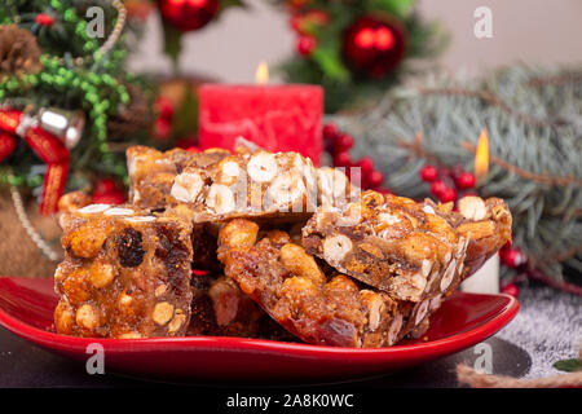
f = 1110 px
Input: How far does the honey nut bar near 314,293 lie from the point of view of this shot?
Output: 48.4 cm.
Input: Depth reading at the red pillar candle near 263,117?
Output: 63.9 cm.
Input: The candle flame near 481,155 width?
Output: 0.7 cm.
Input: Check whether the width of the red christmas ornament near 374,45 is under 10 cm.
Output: Yep.
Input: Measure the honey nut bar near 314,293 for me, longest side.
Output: 9.6 cm.
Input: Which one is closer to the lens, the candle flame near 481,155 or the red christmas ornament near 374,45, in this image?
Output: The candle flame.
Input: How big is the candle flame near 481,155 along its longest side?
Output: 2.9 cm.
